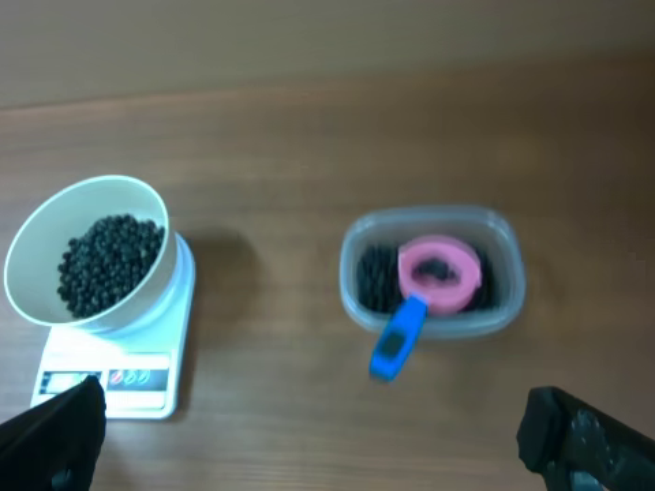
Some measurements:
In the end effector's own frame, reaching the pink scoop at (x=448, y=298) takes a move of 11.0 centimetres right, 13.2 centimetres down and 26.2 centimetres forward.
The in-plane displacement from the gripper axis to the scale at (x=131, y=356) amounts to 19.5 centimetres left and 22.1 centimetres down.
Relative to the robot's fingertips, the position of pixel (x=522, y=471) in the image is lower.
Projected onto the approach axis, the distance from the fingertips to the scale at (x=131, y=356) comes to 29.0 centimetres.
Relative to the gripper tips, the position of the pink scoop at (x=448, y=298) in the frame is higher.
